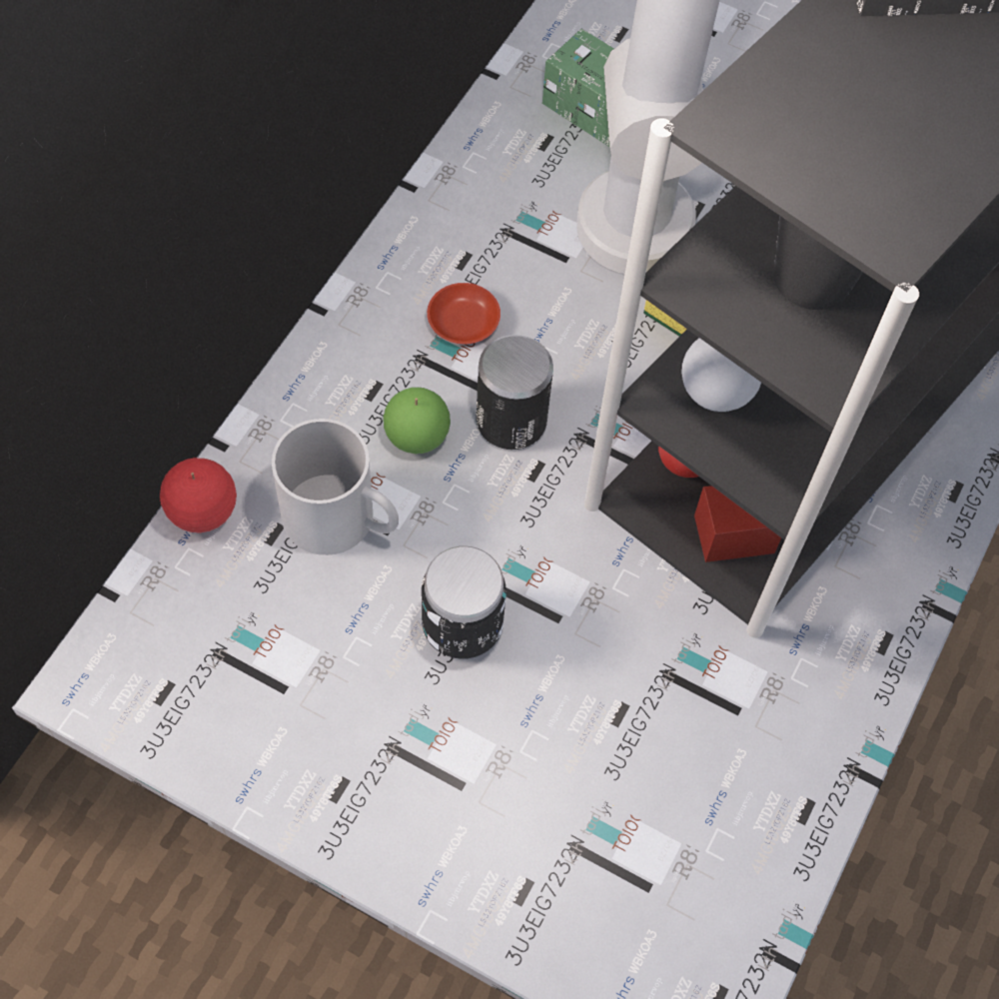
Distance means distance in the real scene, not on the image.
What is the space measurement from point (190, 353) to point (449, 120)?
574 mm

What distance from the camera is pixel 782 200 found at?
1.09m

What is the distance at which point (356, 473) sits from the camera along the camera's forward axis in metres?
1.59

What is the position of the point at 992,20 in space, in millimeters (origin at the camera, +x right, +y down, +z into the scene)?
(363, -353, 1175)

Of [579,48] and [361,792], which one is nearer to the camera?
[361,792]

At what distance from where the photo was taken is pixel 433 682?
152.4 cm

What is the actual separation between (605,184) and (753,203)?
465 millimetres

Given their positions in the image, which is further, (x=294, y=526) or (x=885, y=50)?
(x=294, y=526)

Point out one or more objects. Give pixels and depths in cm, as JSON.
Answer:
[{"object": "mug", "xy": [324, 475], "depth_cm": 162.0}, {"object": "can", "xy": [513, 392], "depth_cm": 155.0}]

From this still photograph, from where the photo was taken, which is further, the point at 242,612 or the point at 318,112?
the point at 318,112

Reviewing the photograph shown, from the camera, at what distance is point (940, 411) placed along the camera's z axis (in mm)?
1677

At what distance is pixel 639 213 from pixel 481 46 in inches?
64.35

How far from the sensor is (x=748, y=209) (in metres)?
1.32

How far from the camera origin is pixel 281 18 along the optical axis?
2009mm

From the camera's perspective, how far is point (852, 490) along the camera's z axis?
1630 millimetres

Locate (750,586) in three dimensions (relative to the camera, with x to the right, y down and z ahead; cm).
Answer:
(24.8, 8.6, 157.4)

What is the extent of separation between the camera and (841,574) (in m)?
1.59

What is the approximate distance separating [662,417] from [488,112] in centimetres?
58.0
